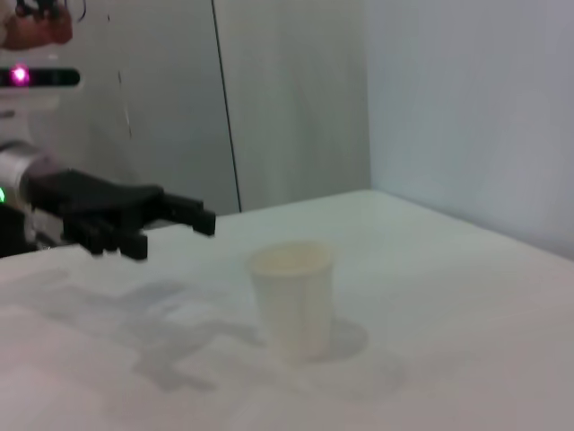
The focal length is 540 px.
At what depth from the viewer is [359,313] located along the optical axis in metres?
0.51

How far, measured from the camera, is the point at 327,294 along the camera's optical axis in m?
0.42

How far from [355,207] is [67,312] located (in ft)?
1.47

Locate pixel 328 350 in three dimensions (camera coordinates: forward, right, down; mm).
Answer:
(453, 30, 111)

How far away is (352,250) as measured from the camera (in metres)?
0.67

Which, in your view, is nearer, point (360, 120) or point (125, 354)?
point (125, 354)

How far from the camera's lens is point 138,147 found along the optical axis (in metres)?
1.93

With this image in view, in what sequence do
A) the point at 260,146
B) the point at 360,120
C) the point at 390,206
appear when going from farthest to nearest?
1. the point at 260,146
2. the point at 360,120
3. the point at 390,206

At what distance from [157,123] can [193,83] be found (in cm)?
18.8

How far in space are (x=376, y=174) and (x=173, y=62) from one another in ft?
3.83

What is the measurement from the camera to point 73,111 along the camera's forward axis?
1.84m

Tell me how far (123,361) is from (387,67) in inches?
23.17

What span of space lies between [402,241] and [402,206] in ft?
0.51

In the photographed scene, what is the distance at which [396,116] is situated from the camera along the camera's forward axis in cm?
84.0

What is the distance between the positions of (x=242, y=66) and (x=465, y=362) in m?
1.54

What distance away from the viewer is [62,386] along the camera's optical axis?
0.43 meters

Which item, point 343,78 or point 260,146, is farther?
point 260,146

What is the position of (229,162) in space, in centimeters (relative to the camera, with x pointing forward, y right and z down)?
(201.6, -23.8, -20.0)

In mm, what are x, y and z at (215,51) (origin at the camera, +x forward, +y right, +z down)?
(1874, -266, -567)

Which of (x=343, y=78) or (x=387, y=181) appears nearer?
(x=387, y=181)

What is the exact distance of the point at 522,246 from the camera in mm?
649

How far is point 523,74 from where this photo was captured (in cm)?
61.4

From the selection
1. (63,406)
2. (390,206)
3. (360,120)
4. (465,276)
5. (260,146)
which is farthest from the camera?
(260,146)
